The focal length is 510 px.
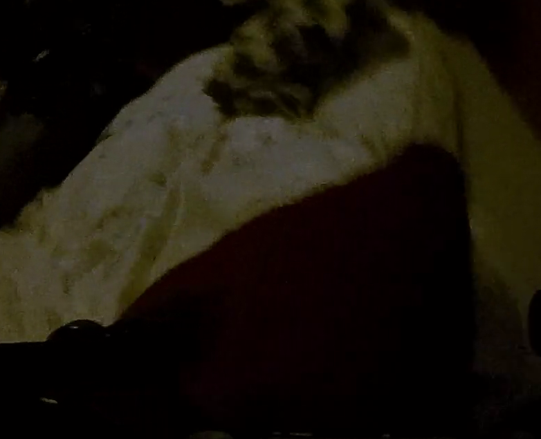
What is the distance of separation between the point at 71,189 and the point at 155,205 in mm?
186

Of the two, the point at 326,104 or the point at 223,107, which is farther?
the point at 223,107

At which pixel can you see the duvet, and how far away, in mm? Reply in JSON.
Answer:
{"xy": [180, 191], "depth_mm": 622}

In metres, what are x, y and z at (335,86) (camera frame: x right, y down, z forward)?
(0.082, -0.171, 0.645)

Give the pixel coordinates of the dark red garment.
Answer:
[345,260]

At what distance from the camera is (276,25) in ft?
2.306

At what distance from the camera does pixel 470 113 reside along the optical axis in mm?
638

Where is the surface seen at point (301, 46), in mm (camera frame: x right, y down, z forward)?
(35, -212, 614)

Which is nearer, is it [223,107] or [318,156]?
[318,156]

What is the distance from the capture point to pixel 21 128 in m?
0.778

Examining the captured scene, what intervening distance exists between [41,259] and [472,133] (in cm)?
54.8

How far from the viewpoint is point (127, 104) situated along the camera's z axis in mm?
885

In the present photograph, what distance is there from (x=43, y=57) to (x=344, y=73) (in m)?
0.620

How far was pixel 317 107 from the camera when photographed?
630 millimetres

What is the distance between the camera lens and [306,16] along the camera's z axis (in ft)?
2.180

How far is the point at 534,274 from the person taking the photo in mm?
398

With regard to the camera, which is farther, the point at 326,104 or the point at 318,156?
the point at 326,104

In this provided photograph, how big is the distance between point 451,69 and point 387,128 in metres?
0.288

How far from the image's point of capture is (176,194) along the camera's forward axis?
62.4 centimetres
